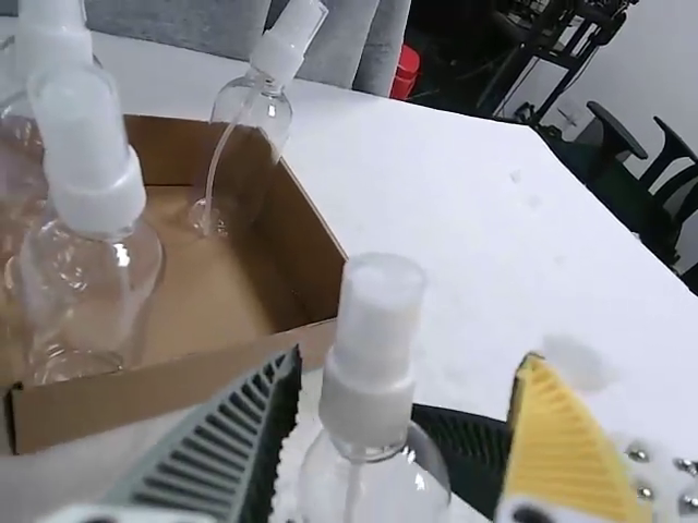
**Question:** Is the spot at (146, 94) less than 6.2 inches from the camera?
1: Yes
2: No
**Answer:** 2

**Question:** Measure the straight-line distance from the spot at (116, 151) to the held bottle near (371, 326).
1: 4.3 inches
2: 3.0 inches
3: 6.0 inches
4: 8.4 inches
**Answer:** 2

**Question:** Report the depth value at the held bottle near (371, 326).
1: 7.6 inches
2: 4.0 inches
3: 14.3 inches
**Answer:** 2

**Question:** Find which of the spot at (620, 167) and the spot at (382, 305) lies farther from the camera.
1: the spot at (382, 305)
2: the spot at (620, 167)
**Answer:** 2

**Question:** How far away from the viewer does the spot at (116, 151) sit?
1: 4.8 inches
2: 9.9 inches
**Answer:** 1

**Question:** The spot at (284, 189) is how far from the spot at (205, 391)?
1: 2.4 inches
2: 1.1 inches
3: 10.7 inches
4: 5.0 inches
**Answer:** 4

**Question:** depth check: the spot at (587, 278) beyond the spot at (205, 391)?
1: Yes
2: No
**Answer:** 1

